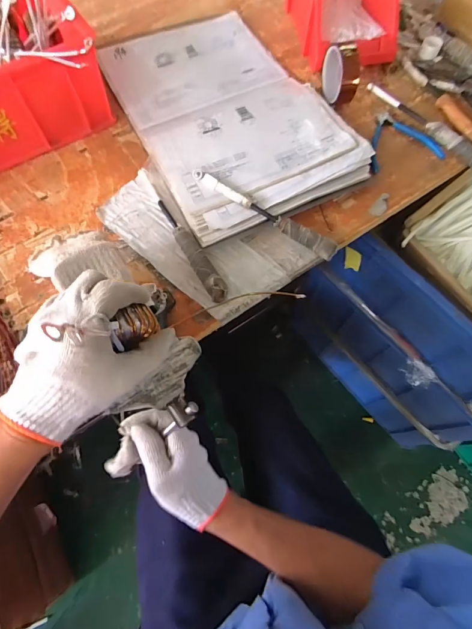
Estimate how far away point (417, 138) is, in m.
0.631
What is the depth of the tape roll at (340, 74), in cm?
64.6
